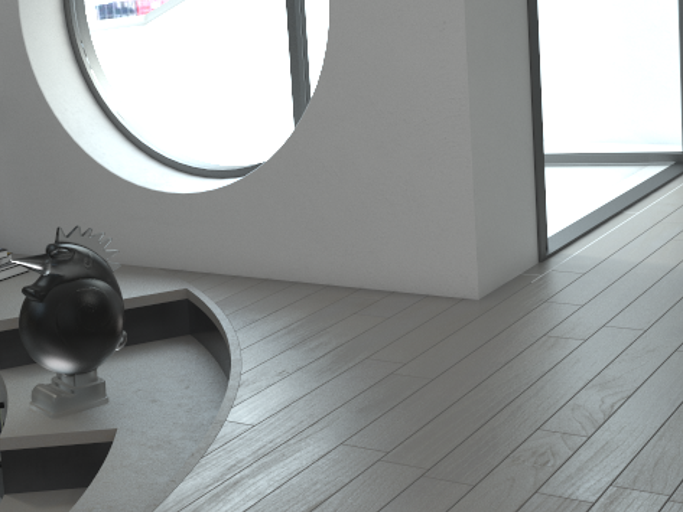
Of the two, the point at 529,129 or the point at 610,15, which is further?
the point at 610,15

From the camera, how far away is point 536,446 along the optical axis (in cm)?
307

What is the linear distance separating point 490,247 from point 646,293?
0.52 metres

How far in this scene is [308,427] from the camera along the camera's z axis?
3270 millimetres

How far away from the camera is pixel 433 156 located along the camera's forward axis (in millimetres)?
4249

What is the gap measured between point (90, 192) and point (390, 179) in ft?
4.50

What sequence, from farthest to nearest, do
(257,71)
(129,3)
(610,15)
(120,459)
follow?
(129,3)
(610,15)
(257,71)
(120,459)

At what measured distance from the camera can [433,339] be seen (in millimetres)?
3902

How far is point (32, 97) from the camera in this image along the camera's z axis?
16.8 feet

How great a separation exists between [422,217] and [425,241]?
3.3 inches

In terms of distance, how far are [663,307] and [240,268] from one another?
1.55 metres

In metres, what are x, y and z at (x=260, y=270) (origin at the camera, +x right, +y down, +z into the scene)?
(-0.30, 0.05, 4.73)

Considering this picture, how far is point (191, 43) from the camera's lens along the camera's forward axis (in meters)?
24.6

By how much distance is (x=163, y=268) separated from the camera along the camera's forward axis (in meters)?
4.96

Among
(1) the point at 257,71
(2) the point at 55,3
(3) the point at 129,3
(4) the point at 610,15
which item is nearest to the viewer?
(2) the point at 55,3

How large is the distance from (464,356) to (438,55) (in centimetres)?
103

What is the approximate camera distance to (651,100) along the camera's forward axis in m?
27.7

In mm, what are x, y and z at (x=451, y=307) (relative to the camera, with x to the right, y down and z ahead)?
(356, 165, 4220)

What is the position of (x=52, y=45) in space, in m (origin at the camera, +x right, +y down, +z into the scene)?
(-1.20, -0.87, 5.20)

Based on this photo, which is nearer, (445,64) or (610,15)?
(445,64)

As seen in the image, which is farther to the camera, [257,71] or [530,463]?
[257,71]

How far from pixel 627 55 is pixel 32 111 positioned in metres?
24.0

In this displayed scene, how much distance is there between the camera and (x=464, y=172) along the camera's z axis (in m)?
4.21
